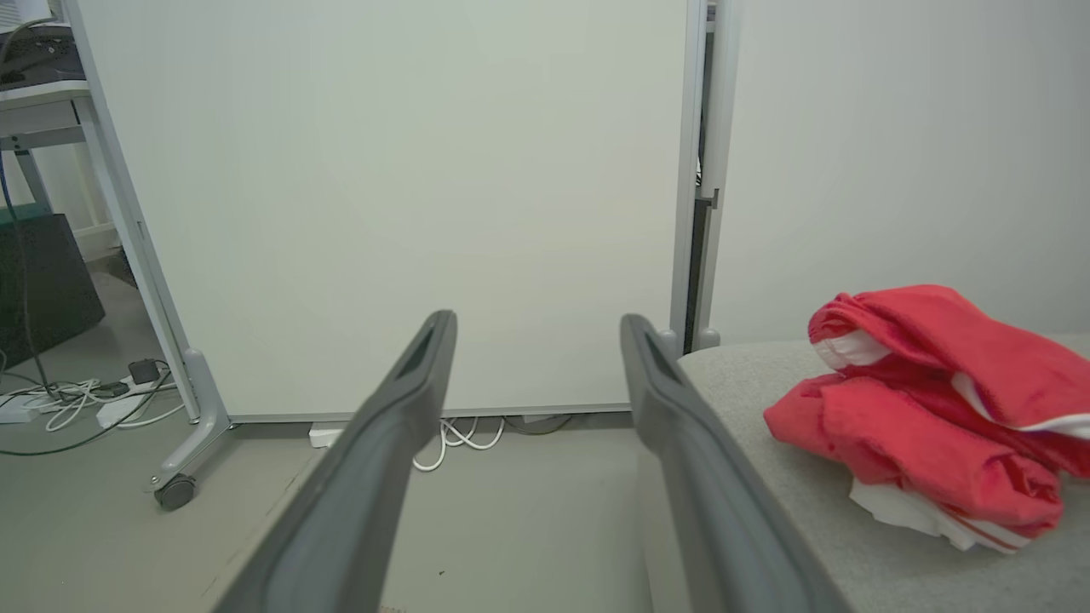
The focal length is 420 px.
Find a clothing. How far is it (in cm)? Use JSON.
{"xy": [936, 400], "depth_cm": 23.2}
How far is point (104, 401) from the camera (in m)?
1.098
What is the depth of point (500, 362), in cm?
83.4
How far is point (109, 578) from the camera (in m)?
0.628
